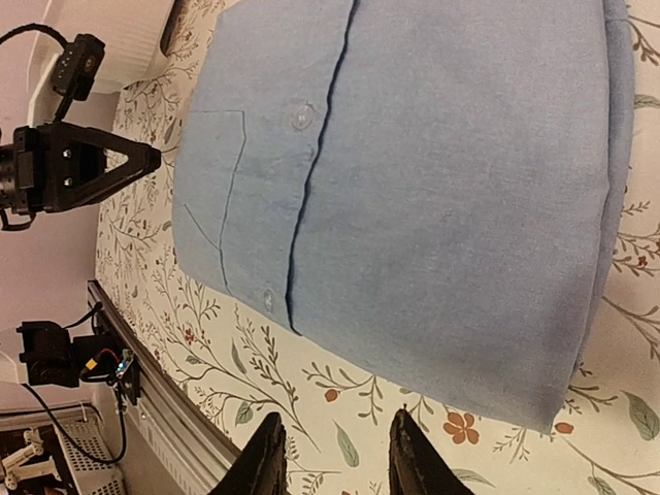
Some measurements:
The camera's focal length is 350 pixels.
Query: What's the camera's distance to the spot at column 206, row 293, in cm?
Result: Around 27.5 centimetres.
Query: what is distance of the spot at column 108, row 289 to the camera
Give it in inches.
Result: Around 18.8 inches.
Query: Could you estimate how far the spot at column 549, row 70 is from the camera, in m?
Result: Around 0.106 metres.
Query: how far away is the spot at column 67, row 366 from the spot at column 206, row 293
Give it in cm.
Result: Around 29.0 centimetres.
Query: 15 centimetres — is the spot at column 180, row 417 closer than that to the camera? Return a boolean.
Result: False
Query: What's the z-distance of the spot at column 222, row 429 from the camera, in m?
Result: Around 0.265 metres.
